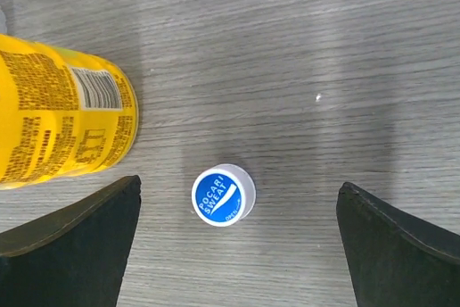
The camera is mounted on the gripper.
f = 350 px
### If the bottle seen at (46, 112) were pushed directly away from the centre of the photo, which way would it move in the image, right or left?
left

### If the image were flipped so that up becomes down, which side of the bottle seen at (46, 112) would the blue-white cap seen at (225, 189) be on, right or left?
right

